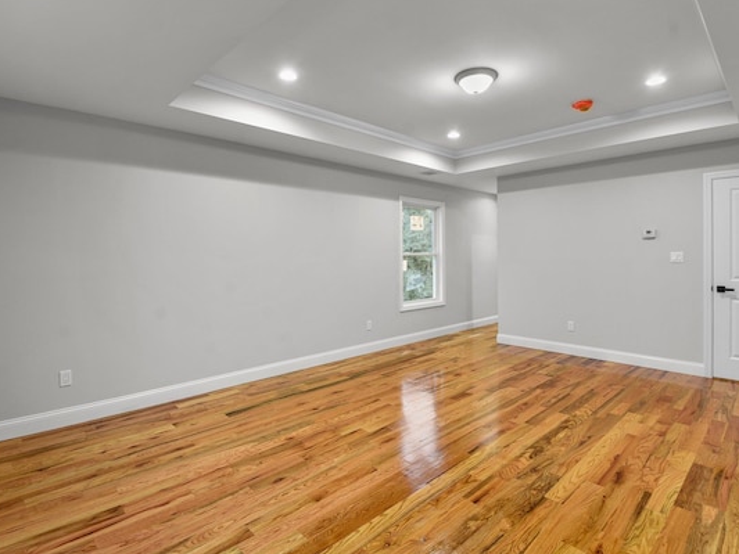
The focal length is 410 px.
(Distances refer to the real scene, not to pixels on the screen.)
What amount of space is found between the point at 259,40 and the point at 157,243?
1963 millimetres

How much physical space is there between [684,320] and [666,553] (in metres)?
3.45

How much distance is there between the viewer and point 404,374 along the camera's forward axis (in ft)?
14.5

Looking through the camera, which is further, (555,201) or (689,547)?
(555,201)

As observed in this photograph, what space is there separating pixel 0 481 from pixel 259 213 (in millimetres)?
2850

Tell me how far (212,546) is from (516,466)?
1.69 m

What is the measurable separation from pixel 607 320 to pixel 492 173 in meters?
2.40

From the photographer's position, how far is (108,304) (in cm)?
346

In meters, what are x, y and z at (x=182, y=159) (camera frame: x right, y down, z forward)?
(-1.73, -1.08, 3.85)

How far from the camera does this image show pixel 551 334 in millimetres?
5412

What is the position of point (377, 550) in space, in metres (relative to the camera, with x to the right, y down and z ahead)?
(0.04, 1.19, 1.79)

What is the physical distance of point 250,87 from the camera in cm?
354

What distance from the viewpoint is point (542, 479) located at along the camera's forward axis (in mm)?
2298

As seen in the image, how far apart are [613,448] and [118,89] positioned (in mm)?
4151

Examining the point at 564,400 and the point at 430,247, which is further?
the point at 430,247

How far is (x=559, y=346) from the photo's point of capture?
17.4 feet

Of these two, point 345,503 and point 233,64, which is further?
point 233,64

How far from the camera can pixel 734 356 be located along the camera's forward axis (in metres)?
4.04

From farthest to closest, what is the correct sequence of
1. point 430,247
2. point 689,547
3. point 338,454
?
point 430,247 > point 338,454 > point 689,547

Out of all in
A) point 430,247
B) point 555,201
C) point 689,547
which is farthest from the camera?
point 430,247

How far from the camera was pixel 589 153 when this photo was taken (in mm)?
4548

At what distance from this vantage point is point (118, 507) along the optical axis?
7.23 ft

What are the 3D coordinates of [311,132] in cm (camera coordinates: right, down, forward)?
(-57, -143, 408)
